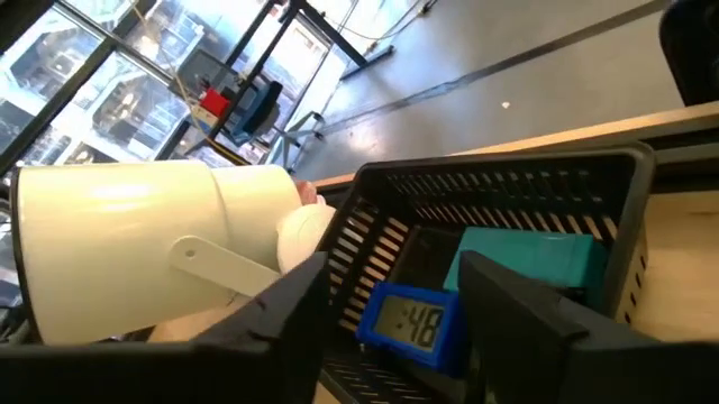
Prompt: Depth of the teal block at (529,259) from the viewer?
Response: 5.8 inches

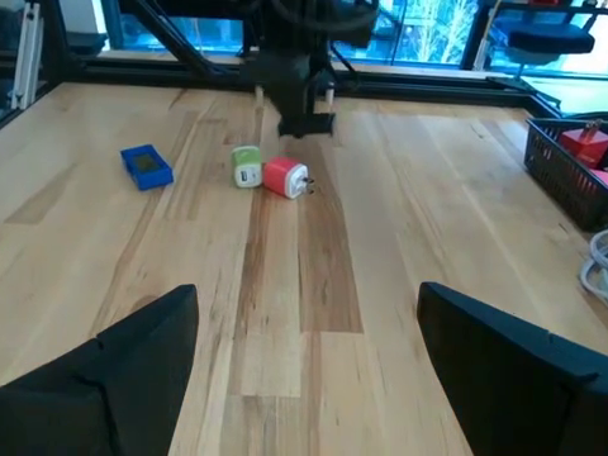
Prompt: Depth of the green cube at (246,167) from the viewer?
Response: 15.6 inches

